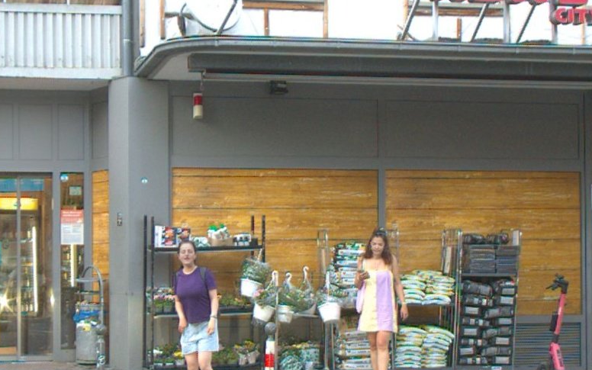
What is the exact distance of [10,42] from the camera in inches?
574

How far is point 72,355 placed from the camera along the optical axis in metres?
15.4

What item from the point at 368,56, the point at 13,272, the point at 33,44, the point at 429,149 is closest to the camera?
the point at 368,56

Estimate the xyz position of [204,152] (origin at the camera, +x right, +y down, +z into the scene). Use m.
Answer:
(-1.10, -0.37, 14.88)

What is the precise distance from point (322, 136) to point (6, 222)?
19.2 feet

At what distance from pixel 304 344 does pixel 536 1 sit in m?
4.48

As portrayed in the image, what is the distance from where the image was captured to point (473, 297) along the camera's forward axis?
48.4ft

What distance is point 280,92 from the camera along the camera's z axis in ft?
49.5

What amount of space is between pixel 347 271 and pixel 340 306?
47 centimetres

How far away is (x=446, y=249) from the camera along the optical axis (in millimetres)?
15504

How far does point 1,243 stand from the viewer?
15.4 meters

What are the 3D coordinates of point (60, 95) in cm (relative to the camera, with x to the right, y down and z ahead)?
(-298, -108, 1549)

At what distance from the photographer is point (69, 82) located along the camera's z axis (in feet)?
49.6

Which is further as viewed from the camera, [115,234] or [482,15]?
[482,15]

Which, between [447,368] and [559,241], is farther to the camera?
[559,241]

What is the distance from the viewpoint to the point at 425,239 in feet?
51.1

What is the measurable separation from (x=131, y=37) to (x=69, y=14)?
799 mm

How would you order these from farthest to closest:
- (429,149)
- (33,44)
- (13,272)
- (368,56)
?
1. (13,272)
2. (429,149)
3. (33,44)
4. (368,56)

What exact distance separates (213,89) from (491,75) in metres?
3.28

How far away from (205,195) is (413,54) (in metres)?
3.02

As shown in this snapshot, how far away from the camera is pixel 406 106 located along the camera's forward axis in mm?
15620

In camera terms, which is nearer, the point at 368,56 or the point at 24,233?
the point at 368,56

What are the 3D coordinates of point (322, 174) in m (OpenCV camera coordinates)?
(0.32, -0.12, 15.23)
